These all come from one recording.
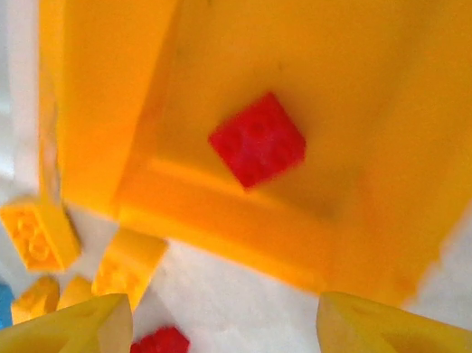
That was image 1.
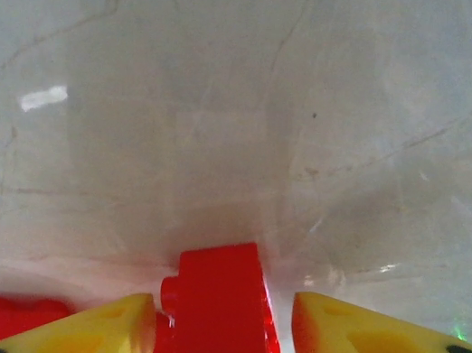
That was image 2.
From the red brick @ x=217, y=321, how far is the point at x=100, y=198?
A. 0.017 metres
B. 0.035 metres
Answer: B.
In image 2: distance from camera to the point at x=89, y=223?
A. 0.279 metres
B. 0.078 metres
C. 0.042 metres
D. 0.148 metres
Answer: B.
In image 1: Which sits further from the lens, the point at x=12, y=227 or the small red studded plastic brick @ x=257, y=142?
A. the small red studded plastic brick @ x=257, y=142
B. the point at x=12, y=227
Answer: B.
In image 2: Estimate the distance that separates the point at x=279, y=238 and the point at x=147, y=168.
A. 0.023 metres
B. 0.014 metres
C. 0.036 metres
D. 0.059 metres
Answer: C.
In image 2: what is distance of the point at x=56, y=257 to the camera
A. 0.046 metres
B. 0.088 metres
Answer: B.
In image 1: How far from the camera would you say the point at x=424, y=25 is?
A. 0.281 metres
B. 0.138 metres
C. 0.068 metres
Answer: B.
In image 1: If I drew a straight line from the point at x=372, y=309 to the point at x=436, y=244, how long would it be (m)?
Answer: 0.029 metres
